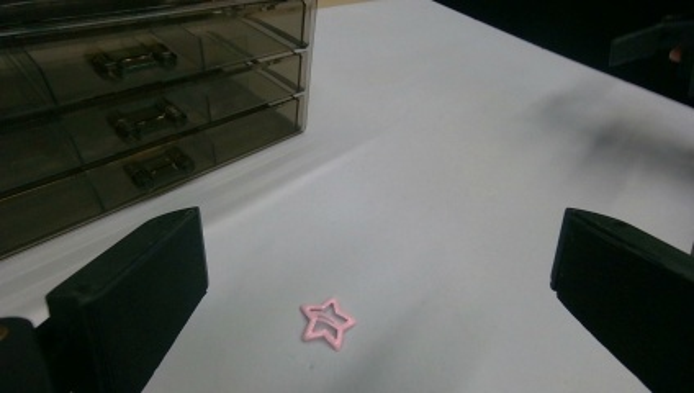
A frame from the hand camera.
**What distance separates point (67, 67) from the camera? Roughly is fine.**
approx. 6 inches

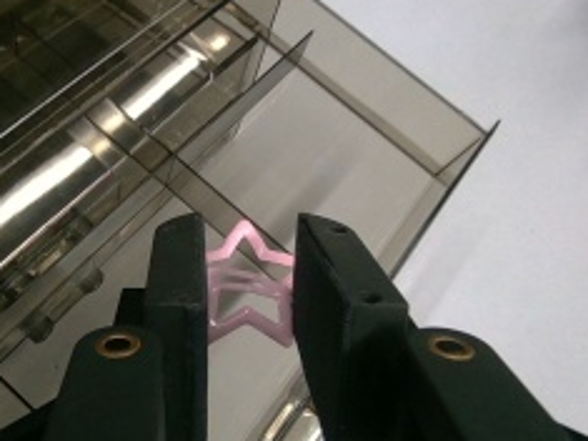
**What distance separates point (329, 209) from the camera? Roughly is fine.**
approx. 10 inches

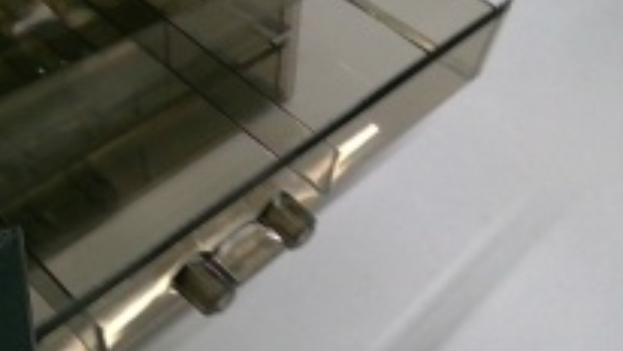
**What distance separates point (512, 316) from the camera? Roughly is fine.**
approx. 9 inches

